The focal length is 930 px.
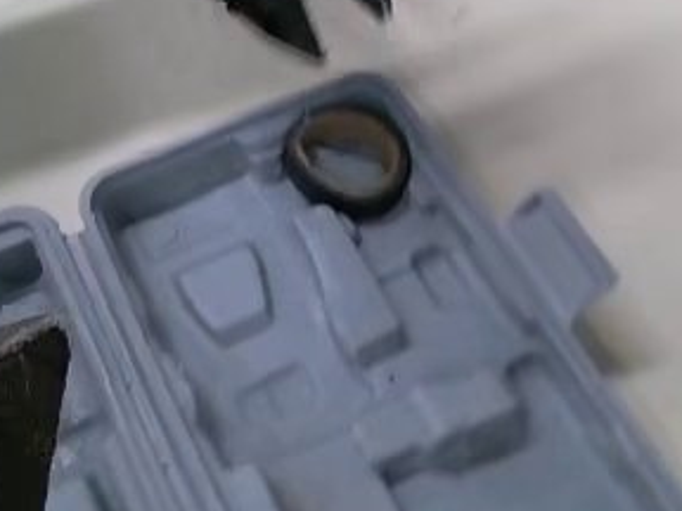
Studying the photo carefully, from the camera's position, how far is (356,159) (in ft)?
1.096

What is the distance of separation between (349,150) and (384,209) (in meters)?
0.029

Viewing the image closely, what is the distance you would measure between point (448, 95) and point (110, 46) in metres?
0.139

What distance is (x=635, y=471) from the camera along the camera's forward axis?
27.0 centimetres

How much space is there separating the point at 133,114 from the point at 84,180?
0.035m

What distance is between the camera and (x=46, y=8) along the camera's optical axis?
0.389 m

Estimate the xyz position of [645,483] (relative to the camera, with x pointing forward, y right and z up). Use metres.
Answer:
(0.268, 0.087, -0.066)

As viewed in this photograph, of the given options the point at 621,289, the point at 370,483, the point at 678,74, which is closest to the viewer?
the point at 370,483

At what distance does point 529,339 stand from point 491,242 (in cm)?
3.5

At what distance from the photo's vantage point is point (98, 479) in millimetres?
269

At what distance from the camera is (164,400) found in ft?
0.903

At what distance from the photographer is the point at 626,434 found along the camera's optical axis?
274 mm

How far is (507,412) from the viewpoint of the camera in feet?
0.917

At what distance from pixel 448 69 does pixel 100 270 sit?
6.39 inches

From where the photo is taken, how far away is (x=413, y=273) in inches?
12.25

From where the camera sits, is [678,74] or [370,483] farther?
[678,74]

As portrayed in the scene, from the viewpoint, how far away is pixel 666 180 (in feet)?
1.136

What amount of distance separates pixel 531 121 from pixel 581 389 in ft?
0.392

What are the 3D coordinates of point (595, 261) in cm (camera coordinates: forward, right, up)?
(28.7, 7.8, -0.2)

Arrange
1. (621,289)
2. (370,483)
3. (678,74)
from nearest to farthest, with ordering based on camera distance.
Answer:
(370,483), (621,289), (678,74)

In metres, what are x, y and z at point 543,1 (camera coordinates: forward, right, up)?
(0.396, 0.085, 0.107)

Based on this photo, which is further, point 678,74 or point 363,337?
point 678,74
